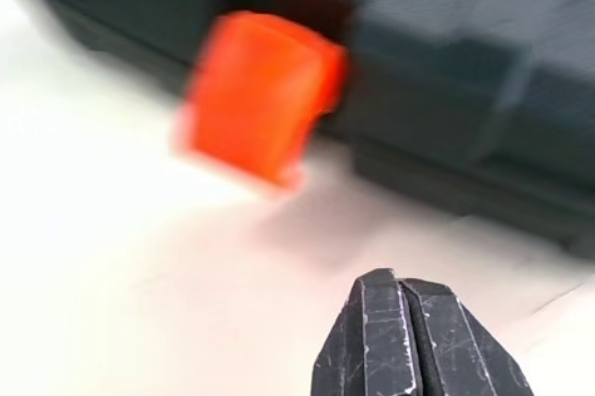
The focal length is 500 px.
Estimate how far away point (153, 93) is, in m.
0.18
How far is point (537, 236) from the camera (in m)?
0.16
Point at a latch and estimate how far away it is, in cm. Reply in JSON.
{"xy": [261, 92], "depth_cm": 11.3}
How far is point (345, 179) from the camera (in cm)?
16.3
